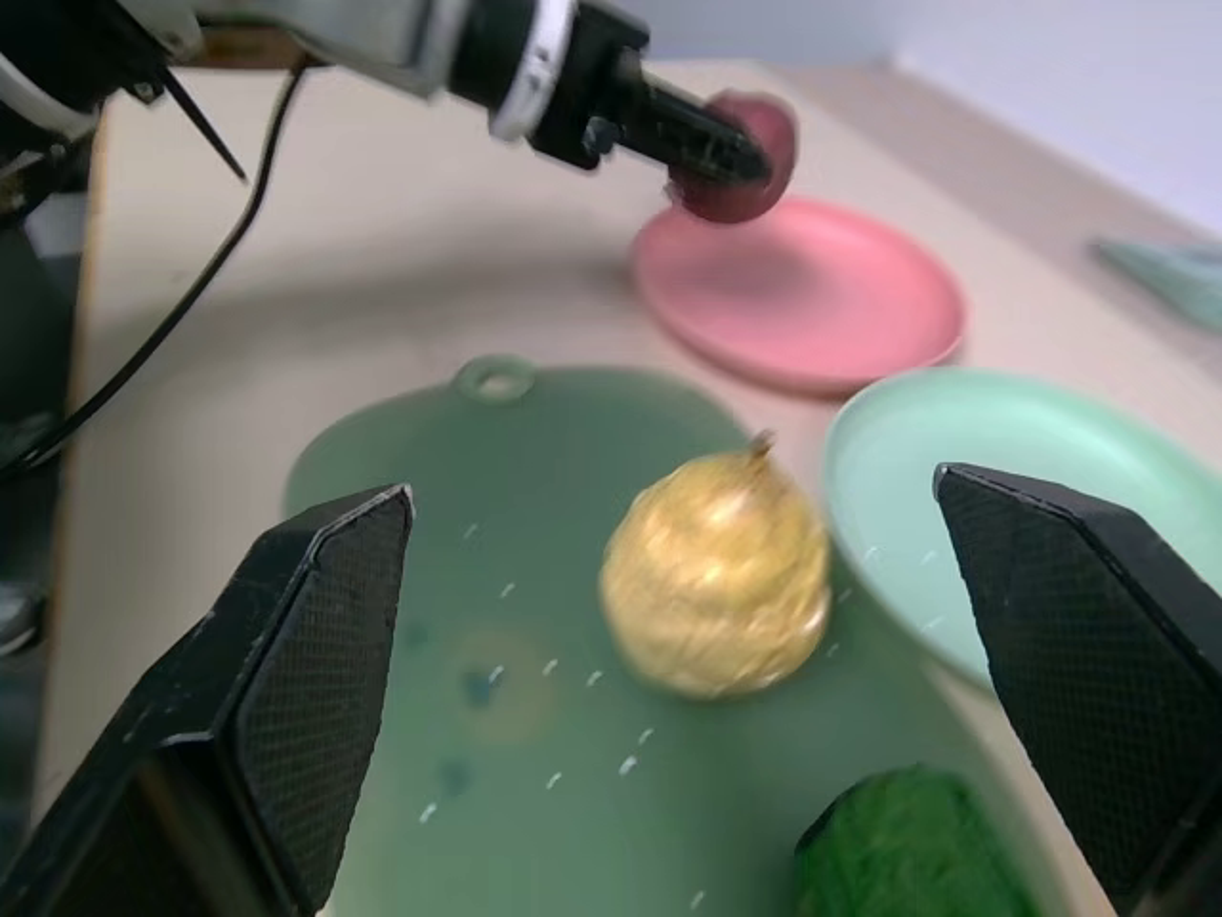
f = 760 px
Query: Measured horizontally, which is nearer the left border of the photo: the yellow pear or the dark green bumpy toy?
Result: the yellow pear
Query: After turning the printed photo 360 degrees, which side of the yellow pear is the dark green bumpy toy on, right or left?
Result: right
